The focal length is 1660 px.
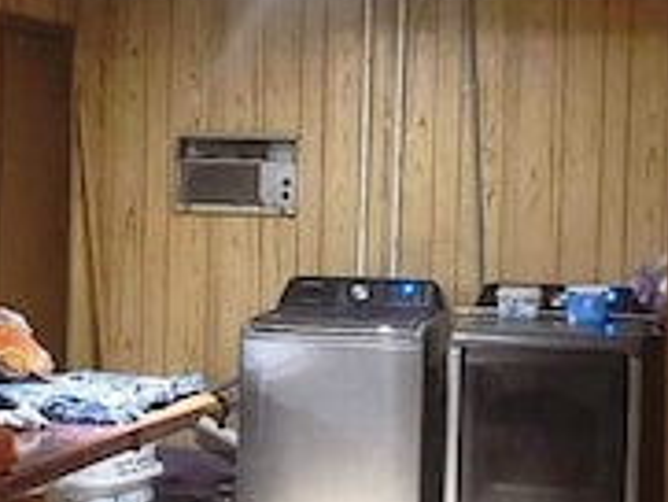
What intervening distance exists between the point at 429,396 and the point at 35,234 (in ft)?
5.13

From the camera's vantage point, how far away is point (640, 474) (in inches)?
193

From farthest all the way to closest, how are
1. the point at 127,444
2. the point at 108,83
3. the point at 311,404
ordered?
the point at 108,83 > the point at 311,404 > the point at 127,444

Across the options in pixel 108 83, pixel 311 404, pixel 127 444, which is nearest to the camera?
pixel 127 444

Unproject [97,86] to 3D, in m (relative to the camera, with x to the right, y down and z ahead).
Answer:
(-0.85, -0.59, 6.04)

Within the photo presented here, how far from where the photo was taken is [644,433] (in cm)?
492

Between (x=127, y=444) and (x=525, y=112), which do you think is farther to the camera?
(x=525, y=112)

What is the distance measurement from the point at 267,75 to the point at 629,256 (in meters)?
1.41

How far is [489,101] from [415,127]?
27 cm

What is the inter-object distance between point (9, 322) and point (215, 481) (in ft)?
3.11

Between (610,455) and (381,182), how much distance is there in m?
1.40

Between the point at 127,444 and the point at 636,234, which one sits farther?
the point at 636,234

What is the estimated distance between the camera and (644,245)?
5563mm

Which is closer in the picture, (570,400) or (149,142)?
(570,400)

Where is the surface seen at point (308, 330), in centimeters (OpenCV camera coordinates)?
(-8, 25, 514)

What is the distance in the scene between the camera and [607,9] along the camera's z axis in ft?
18.2

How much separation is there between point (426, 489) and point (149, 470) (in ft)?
3.12

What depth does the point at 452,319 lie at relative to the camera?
5.47 meters

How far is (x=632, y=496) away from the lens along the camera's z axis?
16.0ft

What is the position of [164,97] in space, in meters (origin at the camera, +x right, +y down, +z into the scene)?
(-0.61, -0.55, 5.97)

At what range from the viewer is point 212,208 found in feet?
19.5

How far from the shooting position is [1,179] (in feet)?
18.1

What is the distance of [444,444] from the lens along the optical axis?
5.16 meters
